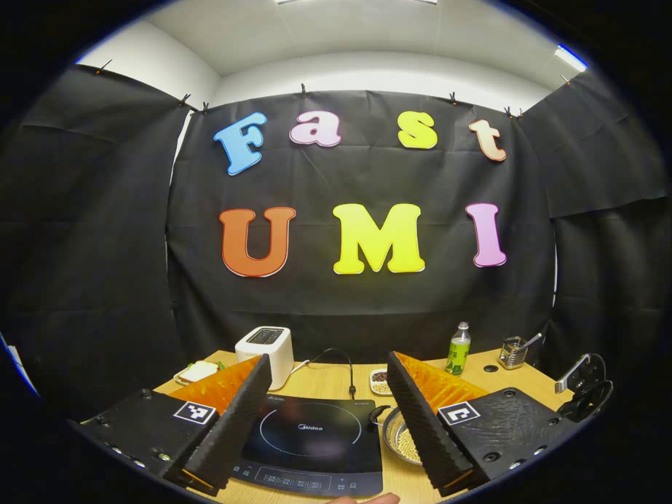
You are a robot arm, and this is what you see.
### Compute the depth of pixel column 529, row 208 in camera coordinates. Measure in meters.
0.763 m

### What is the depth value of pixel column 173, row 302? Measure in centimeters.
79.4 cm

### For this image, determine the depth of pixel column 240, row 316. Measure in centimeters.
80.5 cm

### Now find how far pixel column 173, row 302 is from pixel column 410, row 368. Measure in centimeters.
101.4 cm

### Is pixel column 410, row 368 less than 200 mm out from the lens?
yes

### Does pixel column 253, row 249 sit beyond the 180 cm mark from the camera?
no

